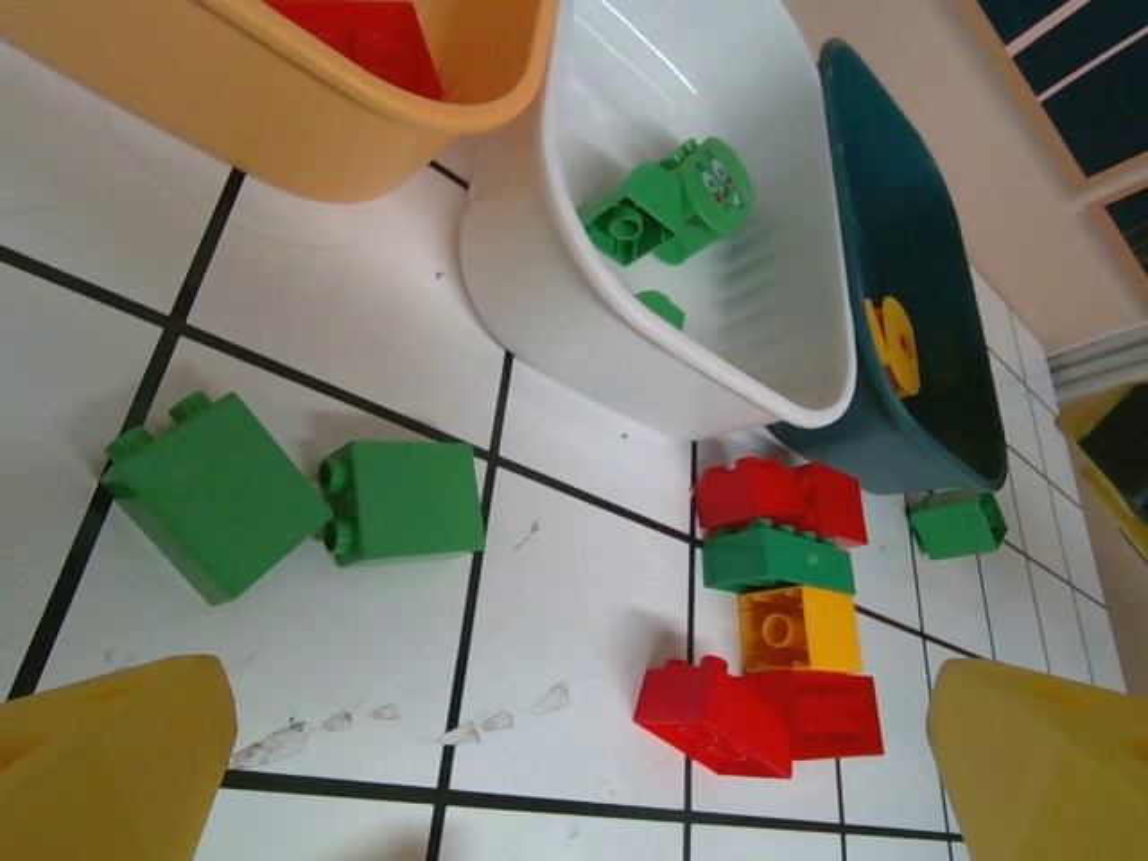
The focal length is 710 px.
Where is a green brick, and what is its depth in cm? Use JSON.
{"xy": [759, 556], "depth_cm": 27.0}
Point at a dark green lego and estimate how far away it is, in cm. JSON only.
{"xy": [212, 488], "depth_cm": 15.9}
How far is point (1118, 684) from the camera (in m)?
0.62
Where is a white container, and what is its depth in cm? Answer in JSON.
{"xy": [648, 76], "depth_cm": 36.6}
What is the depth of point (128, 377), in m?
0.17
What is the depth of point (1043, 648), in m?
0.52
